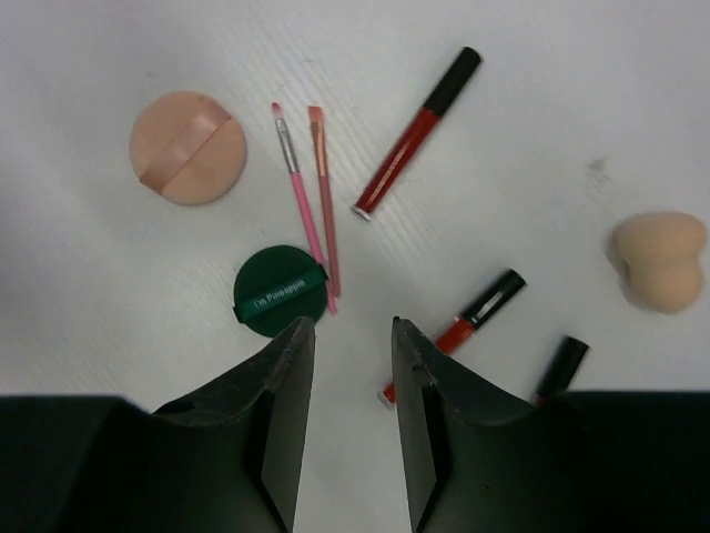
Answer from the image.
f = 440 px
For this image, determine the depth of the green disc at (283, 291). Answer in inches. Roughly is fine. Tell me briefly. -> The depth at the green disc at (283, 291) is 9 inches.
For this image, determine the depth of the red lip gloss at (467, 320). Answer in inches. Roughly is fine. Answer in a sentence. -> The depth at the red lip gloss at (467, 320) is 9 inches.
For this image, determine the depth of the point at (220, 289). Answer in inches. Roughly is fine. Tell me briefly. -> The depth at the point at (220, 289) is 10 inches.
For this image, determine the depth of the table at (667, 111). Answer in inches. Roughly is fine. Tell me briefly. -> The depth at the table at (667, 111) is 9 inches.
